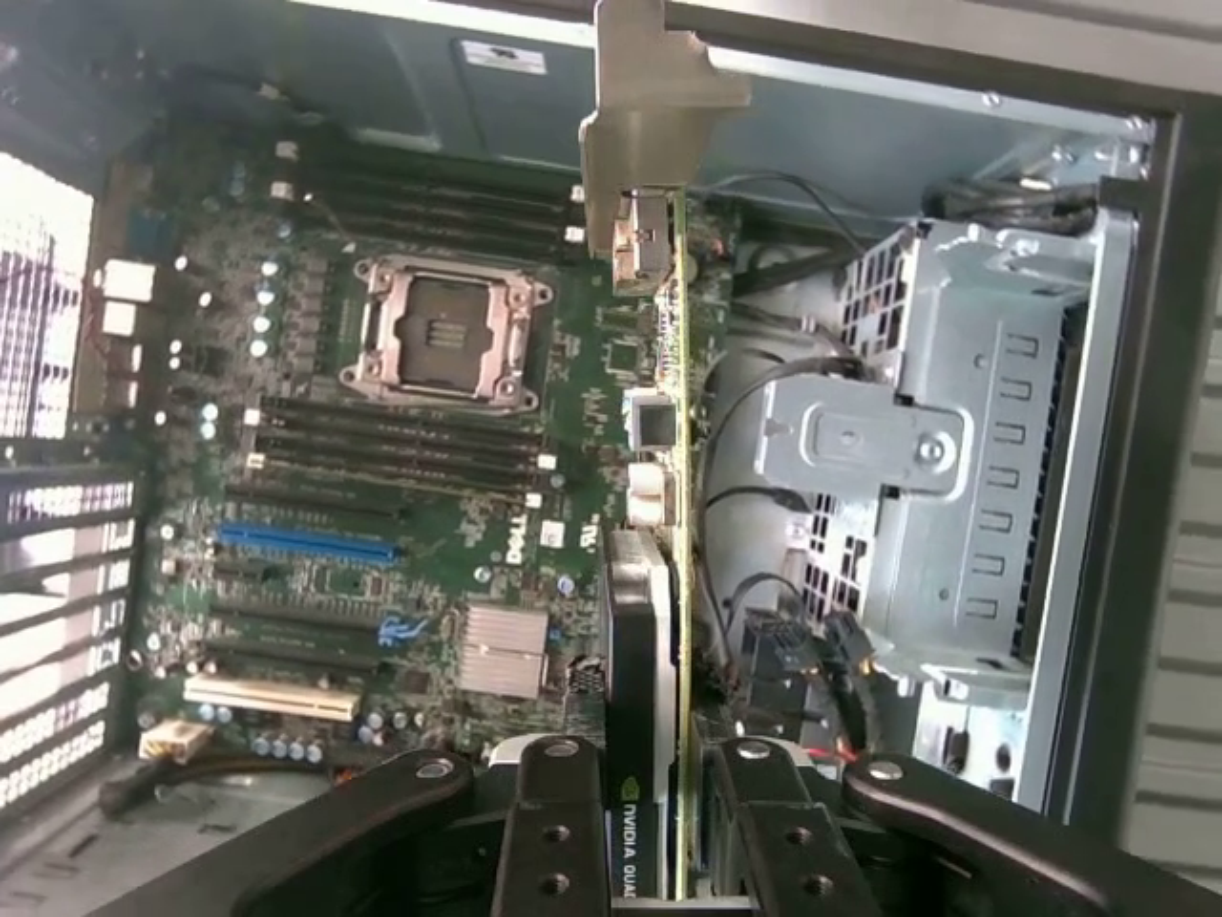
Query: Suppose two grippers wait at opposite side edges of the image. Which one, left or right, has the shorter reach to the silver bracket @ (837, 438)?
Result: Right
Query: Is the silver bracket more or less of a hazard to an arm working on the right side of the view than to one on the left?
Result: More
